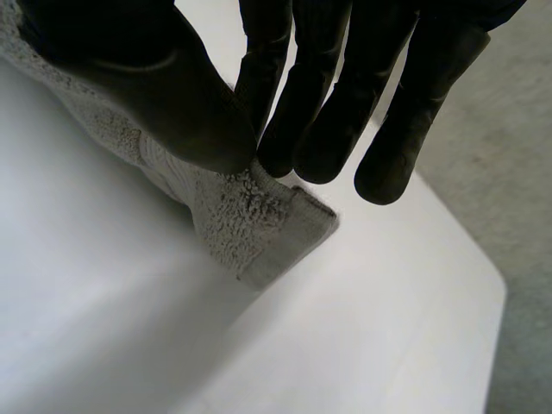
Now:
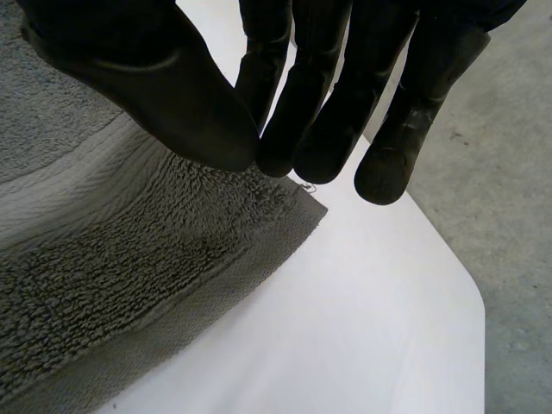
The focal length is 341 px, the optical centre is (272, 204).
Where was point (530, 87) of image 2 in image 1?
[529, 126]
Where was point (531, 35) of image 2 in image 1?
[526, 91]
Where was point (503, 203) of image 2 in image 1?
[516, 209]
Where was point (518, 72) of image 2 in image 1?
[519, 116]
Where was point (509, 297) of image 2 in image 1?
[527, 284]
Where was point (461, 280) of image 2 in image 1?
[485, 268]
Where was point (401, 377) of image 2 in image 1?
[430, 310]
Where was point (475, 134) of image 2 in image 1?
[491, 158]
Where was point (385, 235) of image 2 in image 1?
[422, 229]
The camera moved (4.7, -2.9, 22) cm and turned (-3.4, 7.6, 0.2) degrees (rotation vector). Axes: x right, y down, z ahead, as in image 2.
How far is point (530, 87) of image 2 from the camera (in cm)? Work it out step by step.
In image 1: (529, 126)
Lens distortion: small
With the camera's turn undone = (529, 126) rotated by (3.4, -7.6, -0.2) degrees = (467, 111)
Parallax in x = 467 - 530 = -63 px
Pixels from centre = 467 - 272 = 195 px
Depth = (focal length × move right - pixels from centre × move ahead) / parallax = (341 × 4.7 - 195 × 22) / (-63) = (1602.7 - 4290) / (-63) = -2687.3 / (-63) = 42.7 cm
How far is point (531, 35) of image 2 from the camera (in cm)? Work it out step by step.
In image 1: (526, 91)
Lens distortion: small
With the camera's turn undone = (526, 91) rotated by (3.4, -7.6, -0.2) degrees = (466, 78)
Parallax in x = 466 - 531 = -65 px
Pixels from centre = 466 - 272 = 194 px
Depth = (focal length × move right - pixels from centre × move ahead) / parallax = (341 × 4.7 - 194 × 22) / (-65) = (1602.7 - 4268) / (-65) = -2665.3 / (-65) = 41.0 cm
